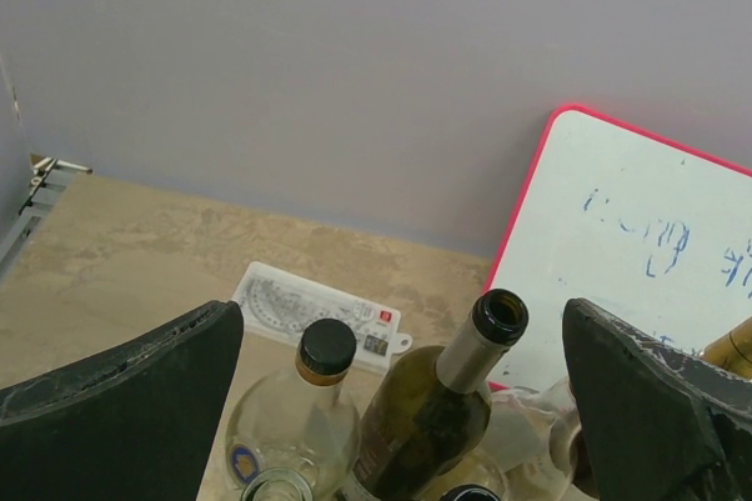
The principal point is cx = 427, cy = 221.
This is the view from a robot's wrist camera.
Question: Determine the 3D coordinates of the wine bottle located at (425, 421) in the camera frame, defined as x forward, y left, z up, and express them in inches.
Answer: (12.6, 0.1, -4.7)

